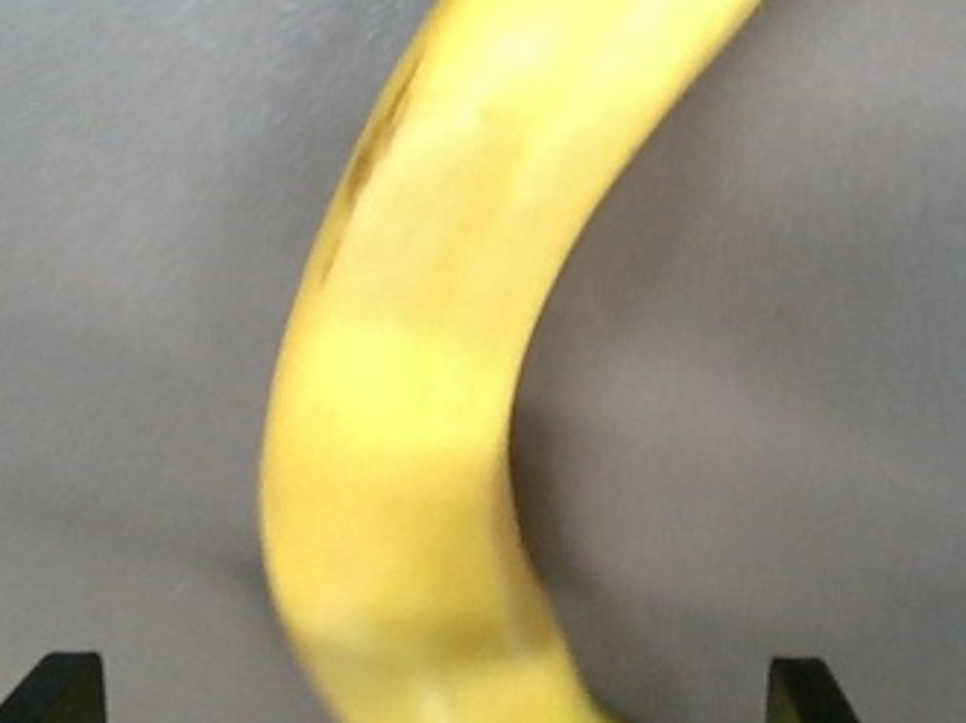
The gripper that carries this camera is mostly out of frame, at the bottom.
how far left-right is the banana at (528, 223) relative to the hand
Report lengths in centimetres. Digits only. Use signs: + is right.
+1.3
